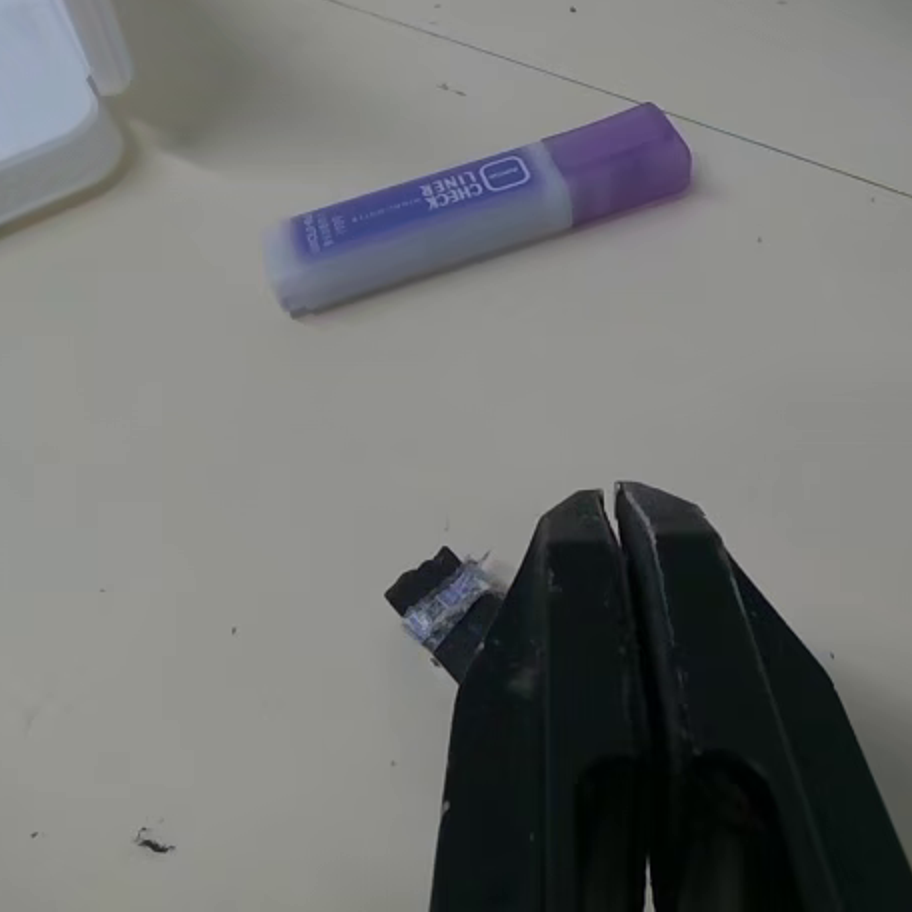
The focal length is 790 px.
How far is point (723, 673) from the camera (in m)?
0.064
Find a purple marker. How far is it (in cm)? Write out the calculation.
Position in the image: (477, 207)
Opposite edges: (271, 275), (684, 142)
Size in pixels = √((684 - 271)² + (275 - 142)²) = 434 px
Actual size ≈ 11.5 cm
Distance = focal length × actual size / size in pixels = 790 × 11.5 / 434 = 20.9 cm
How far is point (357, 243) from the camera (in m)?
0.202
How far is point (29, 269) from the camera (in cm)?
23.7
